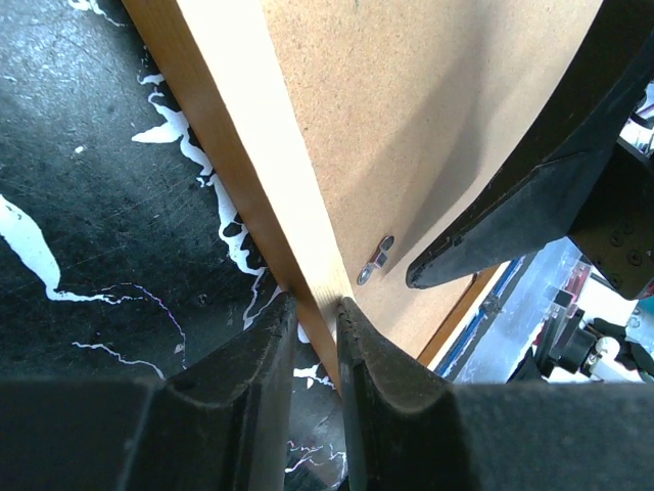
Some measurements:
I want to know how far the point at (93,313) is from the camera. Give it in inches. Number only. 4.0
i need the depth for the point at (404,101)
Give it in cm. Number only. 14.3
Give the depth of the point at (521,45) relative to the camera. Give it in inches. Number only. 7.5
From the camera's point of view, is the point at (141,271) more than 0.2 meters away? nope
